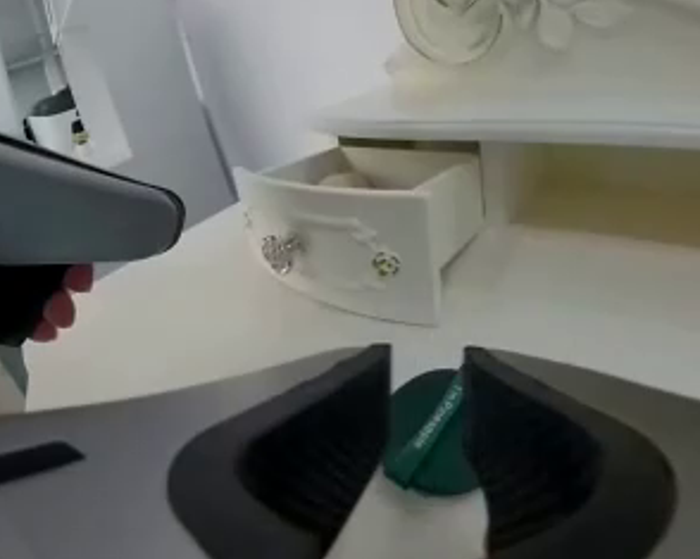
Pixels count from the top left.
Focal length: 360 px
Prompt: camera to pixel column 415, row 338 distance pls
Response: That's 19.2 centimetres.

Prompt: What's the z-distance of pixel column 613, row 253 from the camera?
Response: Roughly 19.0 centimetres.

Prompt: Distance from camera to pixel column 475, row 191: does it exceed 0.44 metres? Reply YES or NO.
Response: NO

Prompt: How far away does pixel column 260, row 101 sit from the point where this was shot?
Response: Pixel column 260, row 101 sits about 72.7 centimetres away.

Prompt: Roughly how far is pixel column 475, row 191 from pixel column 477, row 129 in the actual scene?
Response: Roughly 5.4 centimetres.

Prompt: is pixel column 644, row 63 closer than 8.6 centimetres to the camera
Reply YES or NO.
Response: NO

